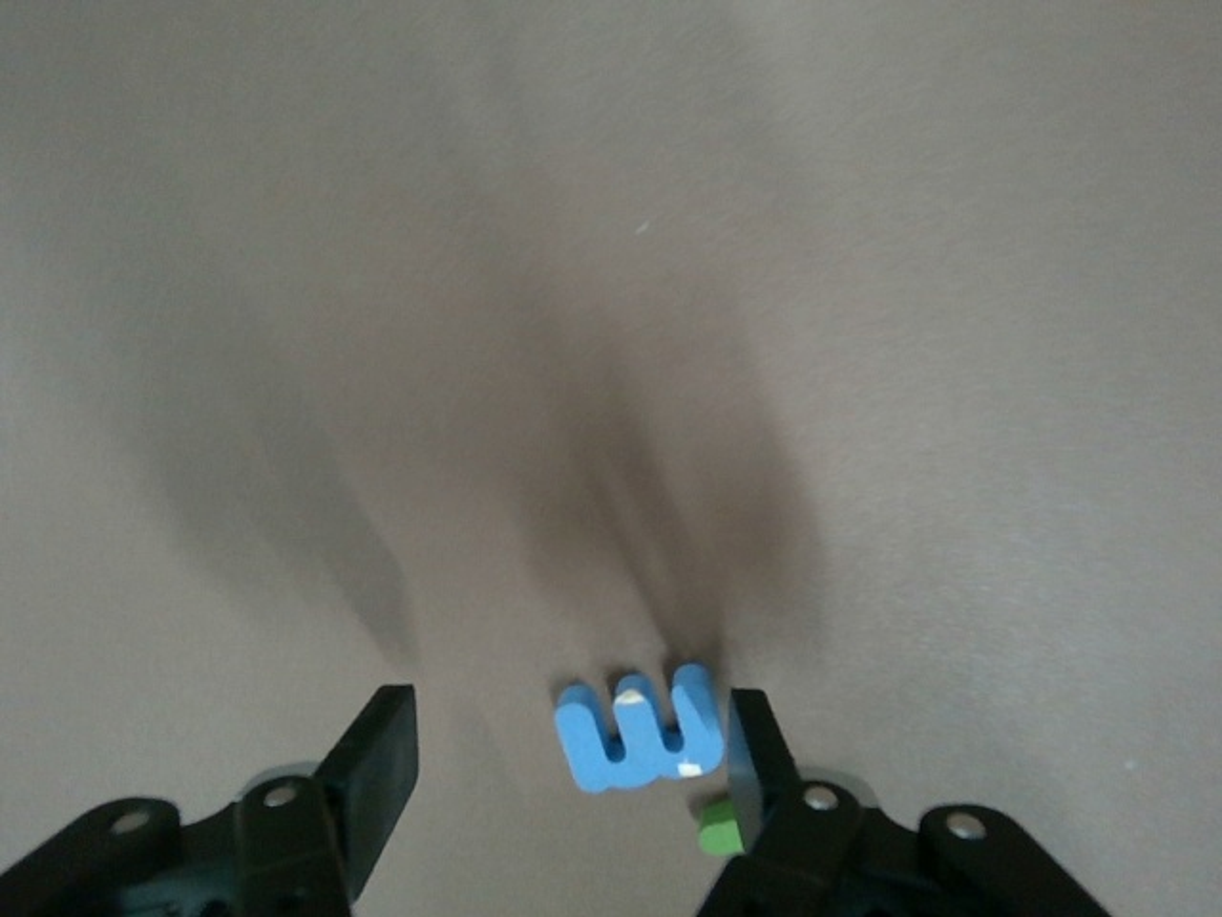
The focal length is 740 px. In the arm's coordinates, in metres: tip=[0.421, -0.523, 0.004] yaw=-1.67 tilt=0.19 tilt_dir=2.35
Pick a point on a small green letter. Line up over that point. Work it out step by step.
Small green letter: pixel (718, 826)
Where the gripper would land: (574, 732)
Offset right in the picture: about 0.034 m
Offset up in the picture: about -0.025 m
Picture right, in the arm's axes = (cos(yaw), sin(yaw)) = (cos(-1.67), sin(-1.67)) = (-0.099, -0.995)
Picture up, in the arm's axes = (-sin(yaw), cos(yaw)) = (0.995, -0.099)
Move = offset right * picture right + offset up * picture up = 0.034 * (-0.099, -0.995) + (-0.025) * (0.995, -0.099) = (-0.028, -0.031) m
New position = tip + move = (0.421, -0.523) + (-0.028, -0.031) = (0.393, -0.554) m
Length of the move = sqrt((-0.028)^2 + (-0.031)^2) = 0.042 m
Lined up before moving (within 0.02 m)? 0.042 >= 0.02, so no
